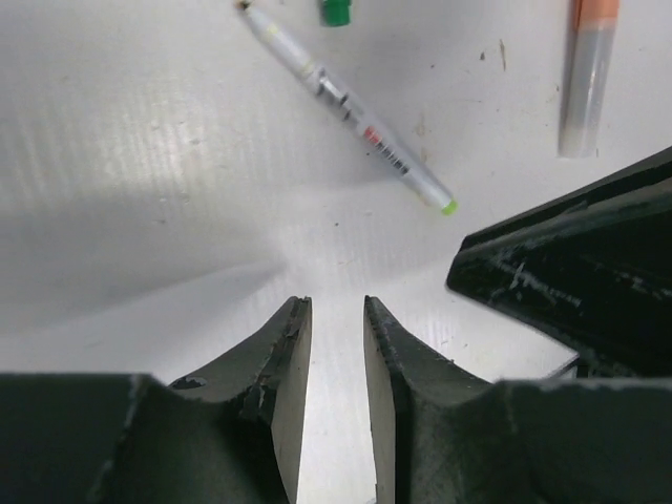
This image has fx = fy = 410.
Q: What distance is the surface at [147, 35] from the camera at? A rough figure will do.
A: Roughly 0.12 m from the viewpoint.
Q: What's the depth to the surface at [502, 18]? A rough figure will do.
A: 0.21 m or so.
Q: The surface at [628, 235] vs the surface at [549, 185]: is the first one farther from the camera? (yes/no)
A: No.
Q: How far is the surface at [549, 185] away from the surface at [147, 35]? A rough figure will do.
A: approx 0.24 m
